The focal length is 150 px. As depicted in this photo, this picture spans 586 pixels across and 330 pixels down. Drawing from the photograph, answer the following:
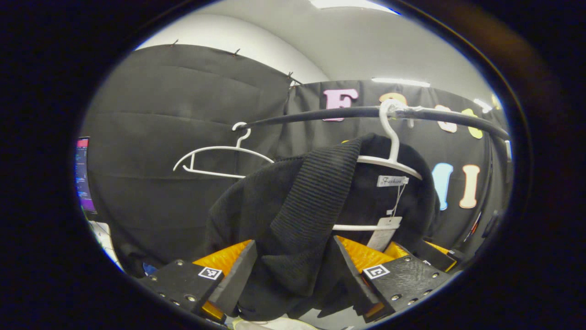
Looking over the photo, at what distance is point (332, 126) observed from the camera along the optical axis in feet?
3.205

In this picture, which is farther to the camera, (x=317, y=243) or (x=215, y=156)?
(x=215, y=156)

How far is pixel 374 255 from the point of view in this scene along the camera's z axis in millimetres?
87

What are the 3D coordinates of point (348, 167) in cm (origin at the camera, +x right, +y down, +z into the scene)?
(4.7, 0.0, 11.6)

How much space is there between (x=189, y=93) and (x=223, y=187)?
29.77 inches

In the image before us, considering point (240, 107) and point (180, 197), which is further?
point (240, 107)

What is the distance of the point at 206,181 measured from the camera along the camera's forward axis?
816 millimetres

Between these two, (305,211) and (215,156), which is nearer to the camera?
(305,211)

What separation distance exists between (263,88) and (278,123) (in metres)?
0.961

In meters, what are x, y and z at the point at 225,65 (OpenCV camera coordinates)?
(-0.495, -0.854, 0.743)

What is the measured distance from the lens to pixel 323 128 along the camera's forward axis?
100.9cm

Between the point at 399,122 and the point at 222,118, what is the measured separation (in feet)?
3.795

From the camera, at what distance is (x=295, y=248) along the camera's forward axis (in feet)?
0.378

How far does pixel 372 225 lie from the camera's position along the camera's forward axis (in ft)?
0.529

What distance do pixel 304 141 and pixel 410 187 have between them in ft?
3.153

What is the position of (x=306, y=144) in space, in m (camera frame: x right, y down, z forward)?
(0.109, -0.194, 1.066)

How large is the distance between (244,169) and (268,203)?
0.905 meters

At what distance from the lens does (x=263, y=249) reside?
0.130 metres

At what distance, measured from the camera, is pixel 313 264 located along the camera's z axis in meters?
0.117

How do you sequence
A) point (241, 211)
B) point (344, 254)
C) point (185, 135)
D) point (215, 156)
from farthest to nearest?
point (215, 156) > point (185, 135) > point (241, 211) > point (344, 254)

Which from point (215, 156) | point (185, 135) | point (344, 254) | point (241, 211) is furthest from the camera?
point (215, 156)

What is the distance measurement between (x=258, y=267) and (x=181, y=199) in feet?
2.877

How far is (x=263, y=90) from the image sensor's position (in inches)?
39.85
